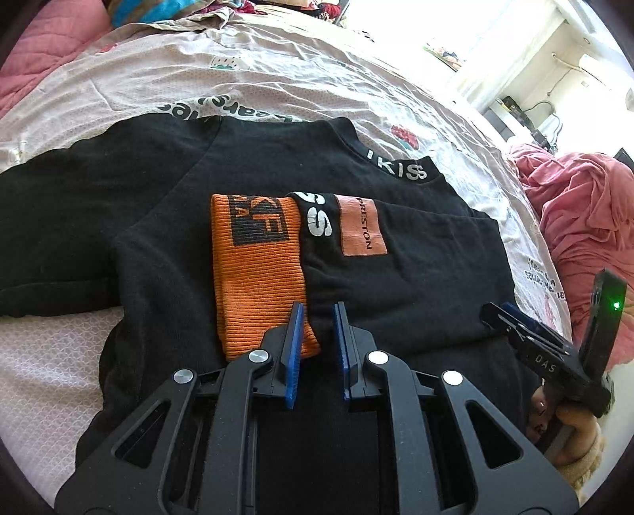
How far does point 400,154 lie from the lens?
29.3cm

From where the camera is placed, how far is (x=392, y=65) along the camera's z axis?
2.487 ft

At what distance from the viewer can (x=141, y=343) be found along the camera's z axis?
2.88 inches

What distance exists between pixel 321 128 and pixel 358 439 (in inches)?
9.67

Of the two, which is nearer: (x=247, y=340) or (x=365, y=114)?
(x=247, y=340)

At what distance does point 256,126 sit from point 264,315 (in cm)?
16.5

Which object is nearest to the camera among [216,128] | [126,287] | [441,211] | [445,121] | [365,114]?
[126,287]

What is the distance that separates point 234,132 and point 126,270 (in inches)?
5.62

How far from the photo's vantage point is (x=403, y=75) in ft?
2.334

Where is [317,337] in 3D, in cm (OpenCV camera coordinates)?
(0.0, 4.4, 12.2)

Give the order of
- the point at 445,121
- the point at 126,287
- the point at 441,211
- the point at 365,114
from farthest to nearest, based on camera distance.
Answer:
the point at 445,121
the point at 365,114
the point at 441,211
the point at 126,287

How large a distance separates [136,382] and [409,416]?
9.5 cm

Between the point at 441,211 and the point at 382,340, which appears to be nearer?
the point at 382,340

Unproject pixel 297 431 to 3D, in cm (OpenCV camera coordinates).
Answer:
(-0.8, 7.9, 8.7)

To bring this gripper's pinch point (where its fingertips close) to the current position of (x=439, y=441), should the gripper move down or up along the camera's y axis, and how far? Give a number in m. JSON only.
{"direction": "down", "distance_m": 0.017}

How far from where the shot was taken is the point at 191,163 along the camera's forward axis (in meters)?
0.140

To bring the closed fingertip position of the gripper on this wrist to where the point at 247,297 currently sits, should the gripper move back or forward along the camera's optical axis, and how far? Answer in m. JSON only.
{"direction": "back", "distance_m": 0.019}

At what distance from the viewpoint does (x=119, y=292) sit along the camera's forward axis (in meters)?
0.074

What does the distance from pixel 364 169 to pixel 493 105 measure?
3257 millimetres

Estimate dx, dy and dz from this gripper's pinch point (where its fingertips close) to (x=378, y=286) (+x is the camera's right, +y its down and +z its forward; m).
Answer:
(0.042, -0.012, 0.032)

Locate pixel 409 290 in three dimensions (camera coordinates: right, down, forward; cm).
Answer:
(7.0, 2.9, 17.3)

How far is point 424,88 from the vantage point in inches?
28.81

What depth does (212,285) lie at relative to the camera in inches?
4.33

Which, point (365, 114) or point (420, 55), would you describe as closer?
point (365, 114)

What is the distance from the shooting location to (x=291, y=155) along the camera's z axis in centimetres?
18.7

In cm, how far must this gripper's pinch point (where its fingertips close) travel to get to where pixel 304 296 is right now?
1.4

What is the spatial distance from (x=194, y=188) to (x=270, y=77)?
0.763ft
